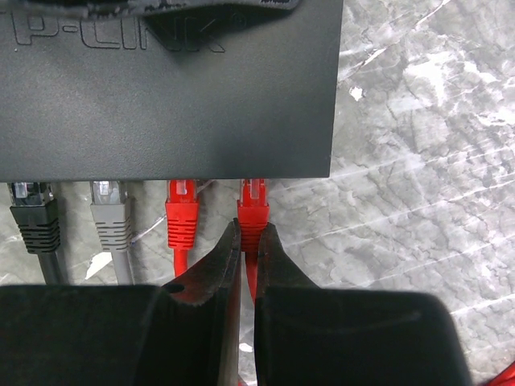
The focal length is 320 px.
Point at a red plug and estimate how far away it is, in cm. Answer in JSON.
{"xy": [253, 211], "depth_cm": 13.4}
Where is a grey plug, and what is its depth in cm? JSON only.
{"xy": [111, 217], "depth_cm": 12.8}
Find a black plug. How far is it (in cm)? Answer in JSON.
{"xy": [34, 217], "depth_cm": 12.3}
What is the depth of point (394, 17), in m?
0.135
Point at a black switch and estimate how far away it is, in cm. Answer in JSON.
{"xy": [169, 96], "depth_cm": 10.7}
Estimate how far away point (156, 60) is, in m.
0.103
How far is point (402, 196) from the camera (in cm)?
16.0
